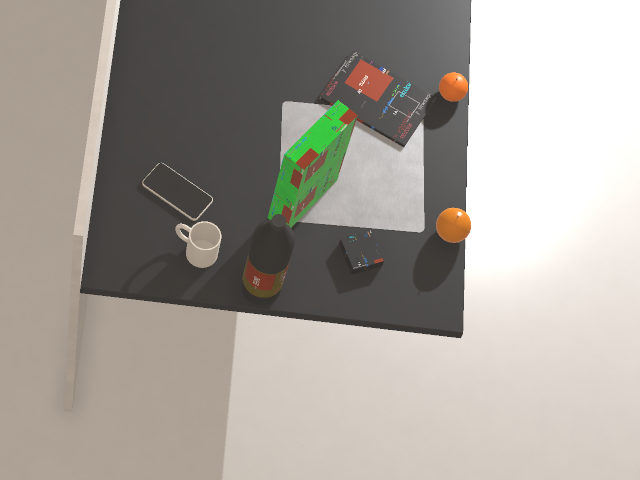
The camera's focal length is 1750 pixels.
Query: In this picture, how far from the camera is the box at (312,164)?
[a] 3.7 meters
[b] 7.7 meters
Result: [a]
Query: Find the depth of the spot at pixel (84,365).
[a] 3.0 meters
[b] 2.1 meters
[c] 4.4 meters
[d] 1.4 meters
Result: [c]
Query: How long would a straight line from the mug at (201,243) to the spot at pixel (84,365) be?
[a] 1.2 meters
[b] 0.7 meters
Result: [b]
